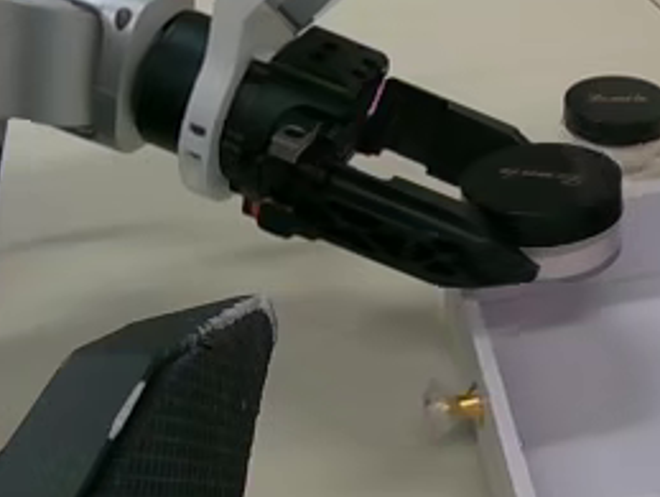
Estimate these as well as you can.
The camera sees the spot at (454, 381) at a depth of 35.4 cm.
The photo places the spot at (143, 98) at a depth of 33.2 cm.
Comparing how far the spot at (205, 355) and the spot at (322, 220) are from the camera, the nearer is the spot at (205, 355).
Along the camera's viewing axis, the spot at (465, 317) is 32.2 cm out.
